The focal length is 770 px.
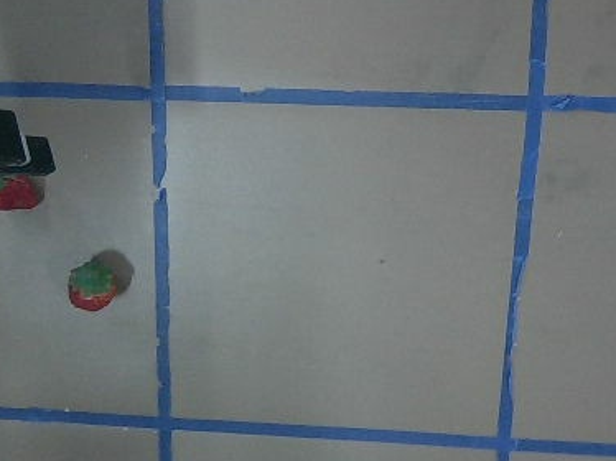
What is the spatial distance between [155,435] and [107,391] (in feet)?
0.155

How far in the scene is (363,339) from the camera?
52.7cm

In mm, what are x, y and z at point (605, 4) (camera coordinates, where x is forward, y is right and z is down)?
(456, 182, -139)

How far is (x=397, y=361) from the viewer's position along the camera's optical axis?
52.7 centimetres

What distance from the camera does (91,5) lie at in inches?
19.60

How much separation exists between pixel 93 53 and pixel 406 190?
0.222m

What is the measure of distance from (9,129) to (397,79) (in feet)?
0.755

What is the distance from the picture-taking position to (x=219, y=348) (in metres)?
0.542

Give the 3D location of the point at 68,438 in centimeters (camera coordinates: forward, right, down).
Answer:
(57.4, -17.5, 15.2)

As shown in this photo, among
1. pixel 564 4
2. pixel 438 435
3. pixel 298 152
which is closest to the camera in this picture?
pixel 564 4

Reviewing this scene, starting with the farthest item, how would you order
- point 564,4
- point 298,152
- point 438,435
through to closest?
point 438,435, point 298,152, point 564,4

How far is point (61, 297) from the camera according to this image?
548mm

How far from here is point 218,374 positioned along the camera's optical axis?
21.52 inches

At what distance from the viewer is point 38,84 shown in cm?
51.4

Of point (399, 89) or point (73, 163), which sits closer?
point (399, 89)

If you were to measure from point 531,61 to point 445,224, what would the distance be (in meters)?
0.117

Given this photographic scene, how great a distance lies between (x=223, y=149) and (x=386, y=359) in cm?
18.2

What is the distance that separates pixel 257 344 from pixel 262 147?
0.454ft

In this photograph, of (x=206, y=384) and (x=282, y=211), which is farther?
(x=206, y=384)

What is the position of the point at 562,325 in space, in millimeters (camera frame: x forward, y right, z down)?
(506, 171, 64)

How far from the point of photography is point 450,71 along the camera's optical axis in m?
0.478

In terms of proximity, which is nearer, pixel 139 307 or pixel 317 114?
pixel 317 114

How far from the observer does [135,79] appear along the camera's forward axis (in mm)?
505
